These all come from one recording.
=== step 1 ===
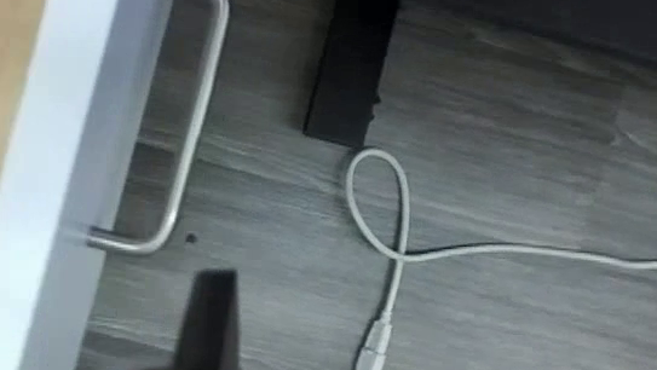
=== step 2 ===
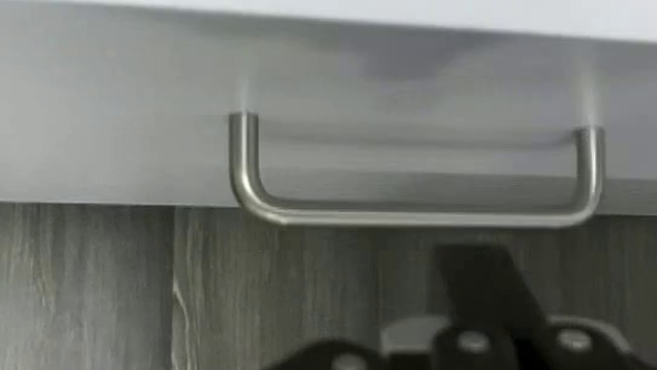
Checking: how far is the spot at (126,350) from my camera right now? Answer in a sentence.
It's 35.4 inches away.

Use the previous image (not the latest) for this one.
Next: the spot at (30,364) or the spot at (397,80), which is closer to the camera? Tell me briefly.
the spot at (30,364)

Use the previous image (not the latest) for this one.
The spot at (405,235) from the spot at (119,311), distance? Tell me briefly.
Just about 13.7 inches.

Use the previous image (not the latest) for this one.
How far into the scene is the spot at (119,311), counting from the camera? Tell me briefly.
About 40.1 inches.

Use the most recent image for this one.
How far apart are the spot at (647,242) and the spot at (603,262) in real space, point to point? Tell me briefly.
Estimated: 2.6 inches.

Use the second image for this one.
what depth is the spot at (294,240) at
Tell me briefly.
Estimated at 37.8 inches.

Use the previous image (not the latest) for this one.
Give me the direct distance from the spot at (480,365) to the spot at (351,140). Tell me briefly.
Straight line: 12.6 inches.

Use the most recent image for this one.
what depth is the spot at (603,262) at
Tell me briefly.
About 41.4 inches from the camera.

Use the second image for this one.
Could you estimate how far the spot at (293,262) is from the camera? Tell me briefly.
Approximately 37.6 inches.

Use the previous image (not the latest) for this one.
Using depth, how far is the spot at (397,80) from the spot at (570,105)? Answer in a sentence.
It's about 8.5 inches.

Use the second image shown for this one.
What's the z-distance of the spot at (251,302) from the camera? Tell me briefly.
Maybe 36.9 inches.

